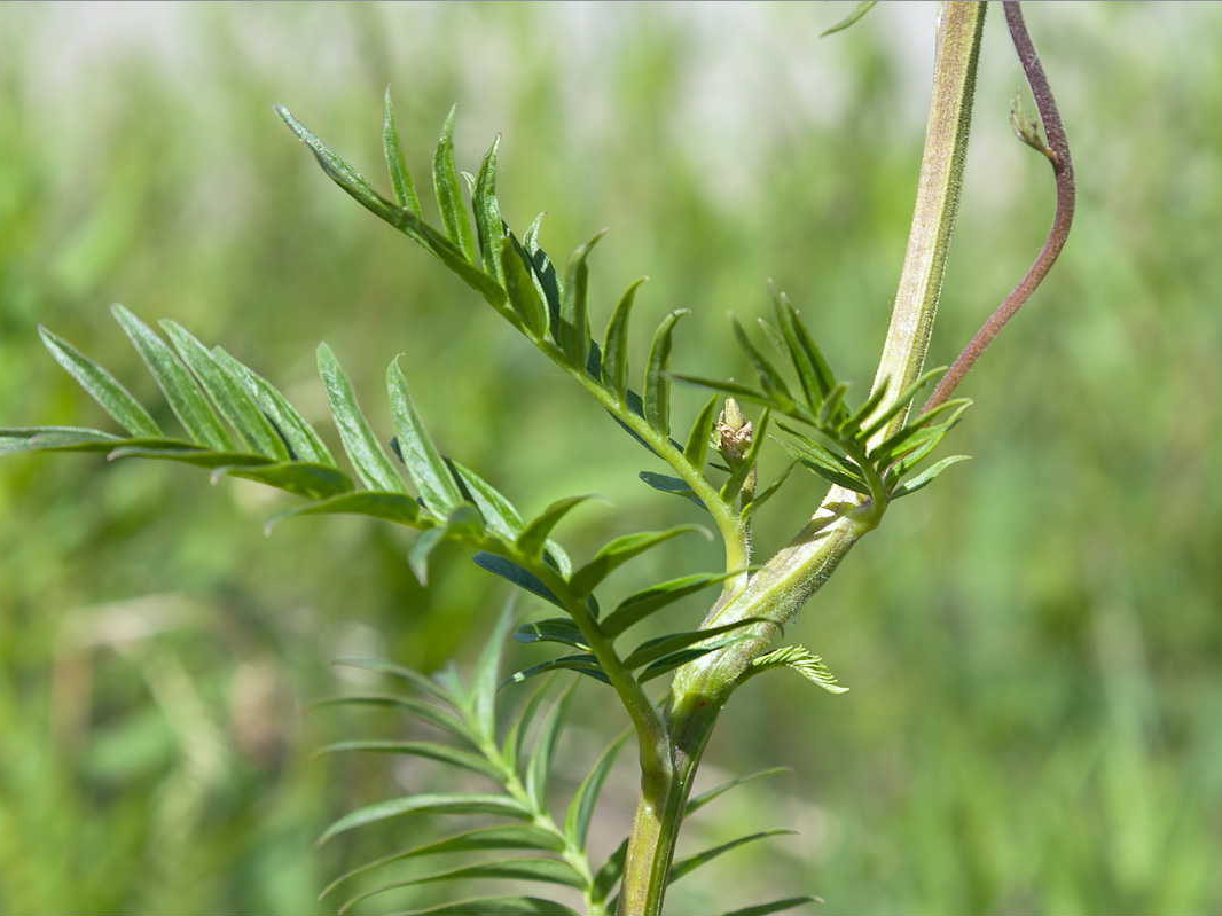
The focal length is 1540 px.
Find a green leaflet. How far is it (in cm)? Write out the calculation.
Position in the image: (465, 845)
Opposite edges: (326, 886), (554, 834)
Size in the image = sqrt((554 - 326)**2 + (886 - 834)**2) = 234 px
True size ~ 2.9 cm
Depth = focal length * true size / size in the image = 1540 * 2.9 / 234 = 19.1 cm
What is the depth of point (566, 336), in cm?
15.9
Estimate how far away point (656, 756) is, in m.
0.156
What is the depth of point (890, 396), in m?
0.157
